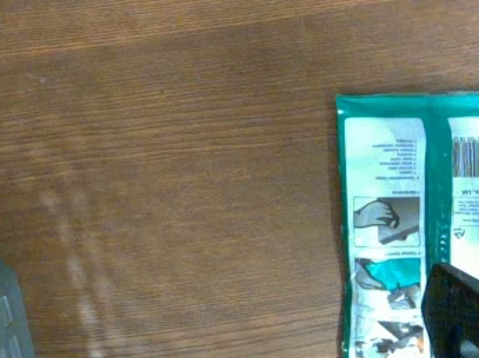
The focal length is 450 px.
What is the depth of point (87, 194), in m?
0.383
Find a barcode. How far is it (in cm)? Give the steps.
Pixel: (475, 165)
Edge pixels: (475, 138), (475, 176)
Apparent span = 176 − 138 = 38 px
Physical span ≈ 2.9 cm
Depth = focal length × physical span ÷ apparent span = 450 × 2.9 ÷ 38 = 34.3 cm
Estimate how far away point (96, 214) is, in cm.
38.2
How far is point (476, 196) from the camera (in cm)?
34.5
